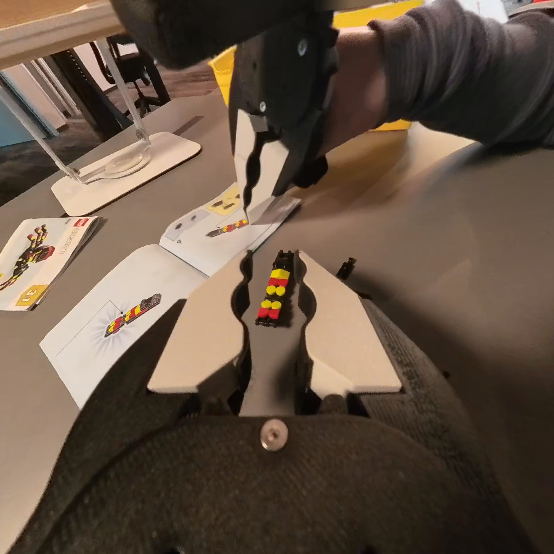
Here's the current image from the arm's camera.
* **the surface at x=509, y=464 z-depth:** 11.8 cm.
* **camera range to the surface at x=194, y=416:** 6.3 cm.
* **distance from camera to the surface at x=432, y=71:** 17.4 cm.
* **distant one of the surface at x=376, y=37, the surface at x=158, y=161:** The surface at x=158, y=161.
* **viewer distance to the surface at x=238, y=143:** 20.2 cm.
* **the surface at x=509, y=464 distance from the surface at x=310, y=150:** 21.1 cm.
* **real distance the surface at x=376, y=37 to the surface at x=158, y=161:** 34.7 cm.
